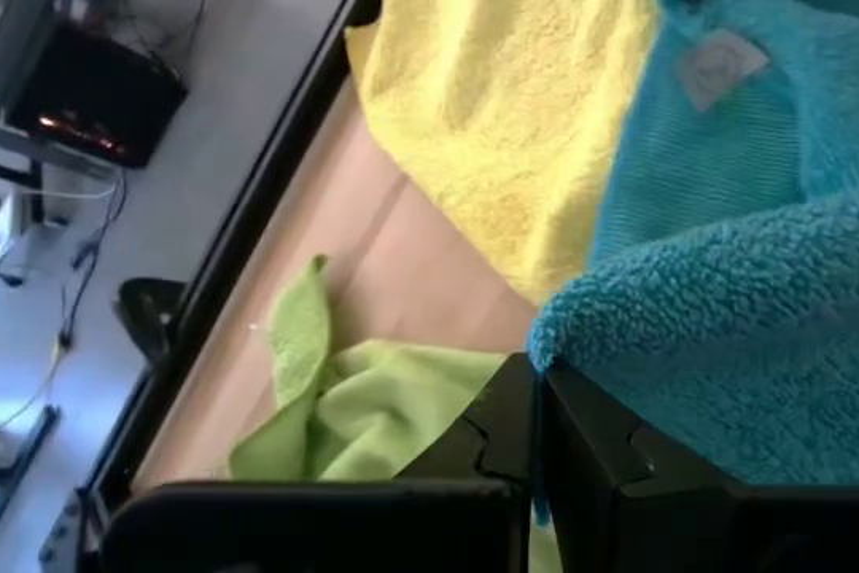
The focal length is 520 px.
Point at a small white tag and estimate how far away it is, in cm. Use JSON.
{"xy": [724, 58], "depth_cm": 18.8}
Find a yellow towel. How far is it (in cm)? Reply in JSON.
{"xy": [498, 80], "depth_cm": 28.7}
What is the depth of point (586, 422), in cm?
7.4
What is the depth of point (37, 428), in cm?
217.9
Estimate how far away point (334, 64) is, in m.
0.367
